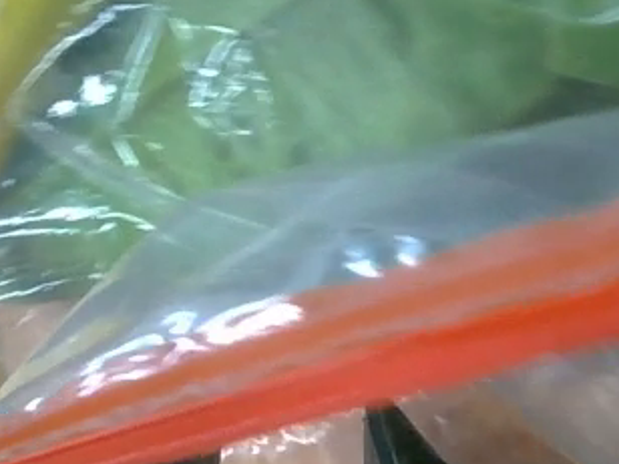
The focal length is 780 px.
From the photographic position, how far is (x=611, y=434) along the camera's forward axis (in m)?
0.131

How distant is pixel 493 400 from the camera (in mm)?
145

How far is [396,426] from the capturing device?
0.122 metres

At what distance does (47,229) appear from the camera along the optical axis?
0.514 feet

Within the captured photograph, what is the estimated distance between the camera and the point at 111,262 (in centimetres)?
15.6
